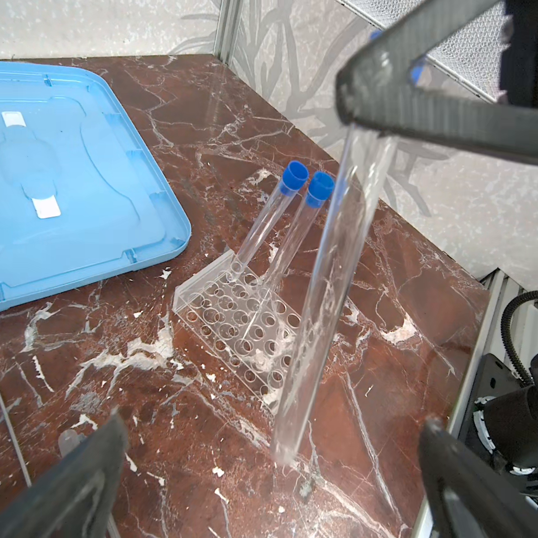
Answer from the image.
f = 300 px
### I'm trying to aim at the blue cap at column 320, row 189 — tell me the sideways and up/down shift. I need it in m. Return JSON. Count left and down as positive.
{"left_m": -0.037, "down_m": -0.041}

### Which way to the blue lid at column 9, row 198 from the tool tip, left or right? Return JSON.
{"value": "left"}

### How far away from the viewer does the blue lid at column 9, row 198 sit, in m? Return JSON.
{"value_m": 0.294}

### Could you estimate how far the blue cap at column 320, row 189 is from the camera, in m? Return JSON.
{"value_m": 0.202}

